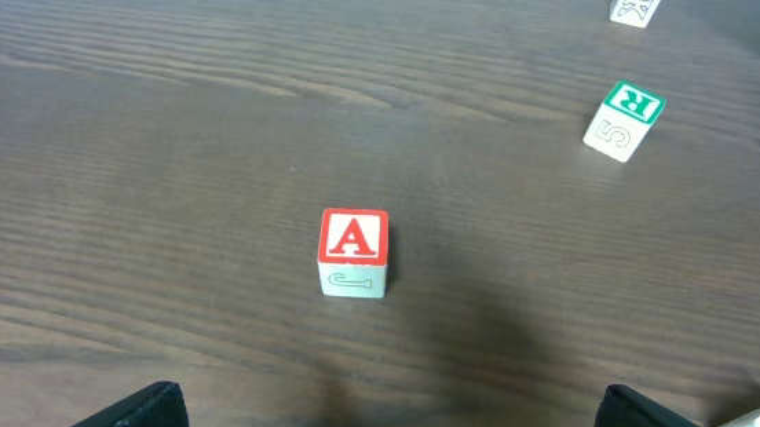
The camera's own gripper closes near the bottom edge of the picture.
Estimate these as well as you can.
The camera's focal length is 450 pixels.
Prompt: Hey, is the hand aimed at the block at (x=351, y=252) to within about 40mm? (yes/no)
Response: Yes.

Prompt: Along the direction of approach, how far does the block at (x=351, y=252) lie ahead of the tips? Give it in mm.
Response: Around 102mm to go.

